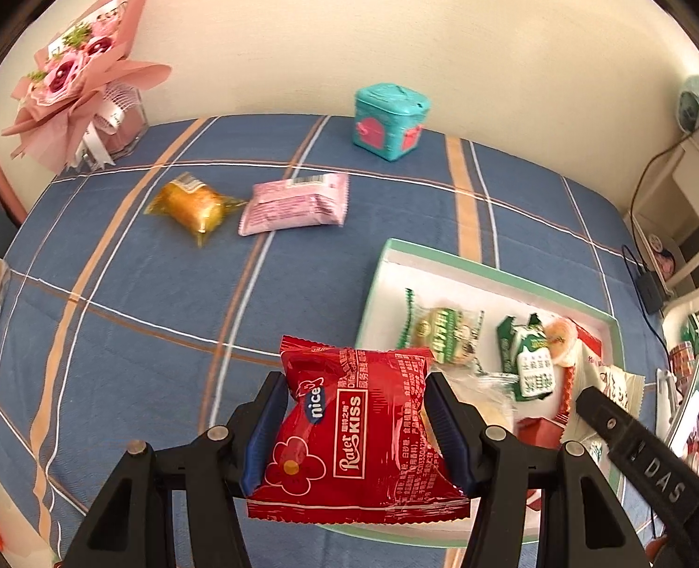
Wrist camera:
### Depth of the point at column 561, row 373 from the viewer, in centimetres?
About 21.5 centimetres

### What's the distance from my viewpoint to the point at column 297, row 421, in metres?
About 0.080 metres

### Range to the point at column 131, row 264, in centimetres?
About 24.8 centimetres

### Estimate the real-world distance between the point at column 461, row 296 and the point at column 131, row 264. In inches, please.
About 13.5 inches

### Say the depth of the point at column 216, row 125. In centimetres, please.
About 39.1 centimetres

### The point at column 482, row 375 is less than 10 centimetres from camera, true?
No

